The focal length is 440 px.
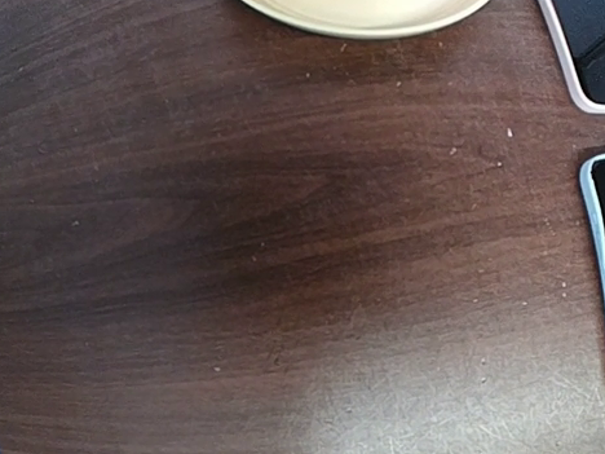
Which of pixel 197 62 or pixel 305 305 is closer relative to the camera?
pixel 305 305

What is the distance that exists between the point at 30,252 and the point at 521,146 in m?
0.310

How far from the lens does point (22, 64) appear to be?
263mm

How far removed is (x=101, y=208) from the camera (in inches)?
9.53

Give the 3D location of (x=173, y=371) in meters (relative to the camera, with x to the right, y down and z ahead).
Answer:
(-0.072, 0.080, 0.227)

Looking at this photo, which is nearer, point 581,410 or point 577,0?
point 581,410

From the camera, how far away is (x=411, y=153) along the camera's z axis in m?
0.236

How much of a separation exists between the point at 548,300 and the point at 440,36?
0.170 metres

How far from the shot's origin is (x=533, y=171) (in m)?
0.231

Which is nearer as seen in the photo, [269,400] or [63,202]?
[269,400]

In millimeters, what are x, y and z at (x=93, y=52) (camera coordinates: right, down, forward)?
(-140, -122, 259)

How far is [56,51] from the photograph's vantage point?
0.859 feet

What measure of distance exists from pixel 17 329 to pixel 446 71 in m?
0.314

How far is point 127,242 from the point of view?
23.8 cm

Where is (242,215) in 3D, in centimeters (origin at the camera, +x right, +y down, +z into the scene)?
(-3.3, -0.6, 23.6)

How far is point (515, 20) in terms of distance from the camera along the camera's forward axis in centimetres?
24.5

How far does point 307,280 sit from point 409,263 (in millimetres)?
55

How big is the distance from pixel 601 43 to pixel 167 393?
0.355m

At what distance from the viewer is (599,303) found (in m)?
0.217

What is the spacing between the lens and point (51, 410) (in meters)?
0.227

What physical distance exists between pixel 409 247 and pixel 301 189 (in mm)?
66
